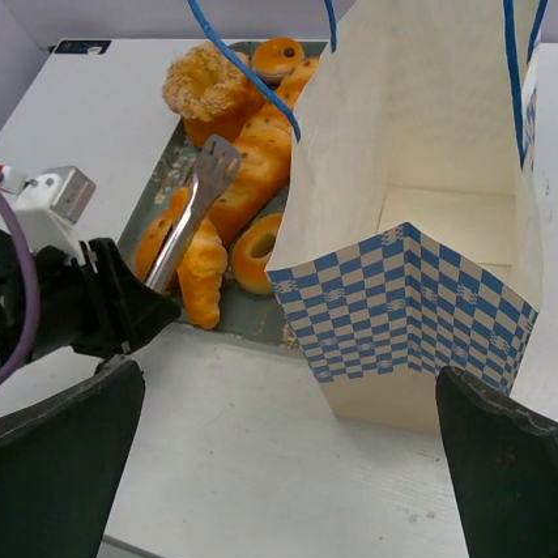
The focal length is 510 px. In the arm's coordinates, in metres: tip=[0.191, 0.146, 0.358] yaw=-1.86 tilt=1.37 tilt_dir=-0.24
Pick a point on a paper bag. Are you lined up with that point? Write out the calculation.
Paper bag: at (405, 264)
Where the gripper would land, going straight down: (393, 514)
Error right in the image ≈ 0.036 m
Error up in the image ≈ 0.101 m
Image right, in the arm's axes = (cos(yaw), sin(yaw)) = (cos(-1.86), sin(-1.86)) = (-0.285, -0.958)
Image up, in the arm's axes = (-sin(yaw), cos(yaw)) = (0.958, -0.285)
Move = error right × image right + error up × image up = 0.036 × (-0.285, -0.958) + 0.101 × (0.958, -0.285) = (0.086, -0.063) m
Target = tip + move = (0.191, 0.146) + (0.086, -0.063) = (0.277, 0.083) m
Distance to move = √(0.086² + (-0.063)²) = 0.107 m
Lined up (within 0.02 m)? 0.107 ≥ 0.02, so no
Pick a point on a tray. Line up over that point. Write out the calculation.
Tray: at (251, 316)
Where the gripper would land, going straight down: (393, 514)
Error right in the image ≈ -0.139 m
Error up in the image ≈ 0.208 m
Image right, in the arm's axes = (cos(yaw), sin(yaw)) = (cos(-1.86), sin(-1.86)) = (-0.285, -0.958)
Image up, in the arm's axes = (-sin(yaw), cos(yaw)) = (0.958, -0.285)
Move = error right × image right + error up × image up = -0.139 × (-0.285, -0.958) + 0.208 × (0.958, -0.285) = (0.239, 0.074) m
Target = tip + move = (0.191, 0.146) + (0.239, 0.074) = (0.430, 0.220) m
Distance to move = √(0.239² + 0.074²) = 0.250 m
Lined up before moving (within 0.02 m)? 0.250 ≥ 0.02, so no
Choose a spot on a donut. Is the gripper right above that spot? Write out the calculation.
Donut: at (251, 251)
Where the gripper would land, going straight down: (393, 514)
Error right in the image ≈ -0.130 m
Error up in the image ≈ 0.267 m
Image right, in the arm's axes = (cos(yaw), sin(yaw)) = (cos(-1.86), sin(-1.86)) = (-0.285, -0.958)
Image up, in the arm's axes = (-sin(yaw), cos(yaw)) = (0.958, -0.285)
Move = error right × image right + error up × image up = -0.130 × (-0.285, -0.958) + 0.267 × (0.958, -0.285) = (0.293, 0.048) m
Target = tip + move = (0.191, 0.146) + (0.293, 0.048) = (0.484, 0.194) m
Distance to move = √(0.293² + 0.048²) = 0.297 m
Lined up (within 0.02 m)? 0.297 ≥ 0.02, so no
